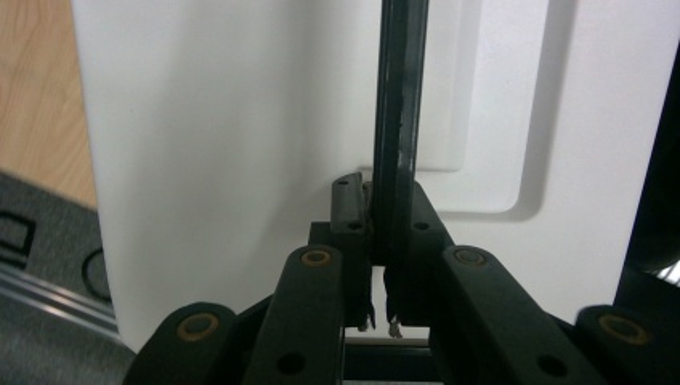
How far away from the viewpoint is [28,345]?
0.980 meters

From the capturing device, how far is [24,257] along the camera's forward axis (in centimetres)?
93.3

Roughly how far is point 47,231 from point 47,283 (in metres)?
0.151

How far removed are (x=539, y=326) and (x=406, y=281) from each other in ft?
0.094

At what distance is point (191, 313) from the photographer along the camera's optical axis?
6.1cm

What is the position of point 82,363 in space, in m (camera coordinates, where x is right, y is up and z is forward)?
(-0.734, -0.492, 0.988)

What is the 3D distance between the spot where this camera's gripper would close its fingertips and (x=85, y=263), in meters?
1.097

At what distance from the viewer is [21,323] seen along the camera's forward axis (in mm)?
968

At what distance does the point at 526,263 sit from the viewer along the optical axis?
0.549 ft

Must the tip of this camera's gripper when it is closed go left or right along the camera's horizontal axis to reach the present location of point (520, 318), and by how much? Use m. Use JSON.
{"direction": "right", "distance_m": 0.019}

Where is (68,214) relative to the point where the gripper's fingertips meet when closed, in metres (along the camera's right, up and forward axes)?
(-0.721, -0.052, 0.793)

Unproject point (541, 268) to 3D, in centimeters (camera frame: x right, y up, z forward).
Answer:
(9.9, -3.7, 16.8)

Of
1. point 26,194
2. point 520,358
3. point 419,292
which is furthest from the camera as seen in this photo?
point 26,194

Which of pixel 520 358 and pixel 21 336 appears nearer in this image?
pixel 520 358

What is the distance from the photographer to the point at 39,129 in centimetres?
28.0

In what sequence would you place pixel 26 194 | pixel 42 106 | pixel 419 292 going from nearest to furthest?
pixel 419 292 → pixel 42 106 → pixel 26 194

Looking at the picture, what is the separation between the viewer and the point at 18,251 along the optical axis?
36.63 inches

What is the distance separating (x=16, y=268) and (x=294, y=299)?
4.101ft

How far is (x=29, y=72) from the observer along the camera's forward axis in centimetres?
27.4

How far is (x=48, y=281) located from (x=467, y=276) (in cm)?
122.5

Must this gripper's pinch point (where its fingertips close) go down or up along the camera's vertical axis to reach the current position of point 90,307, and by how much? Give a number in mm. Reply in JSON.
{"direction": "down", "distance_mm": 316}

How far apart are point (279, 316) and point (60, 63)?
32.4 cm

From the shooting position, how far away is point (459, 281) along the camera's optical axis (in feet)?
0.215

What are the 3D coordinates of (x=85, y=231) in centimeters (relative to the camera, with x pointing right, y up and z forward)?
(-67.1, -10.6, 91.5)

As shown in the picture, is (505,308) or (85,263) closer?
(505,308)

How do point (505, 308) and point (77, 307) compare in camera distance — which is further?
point (77, 307)
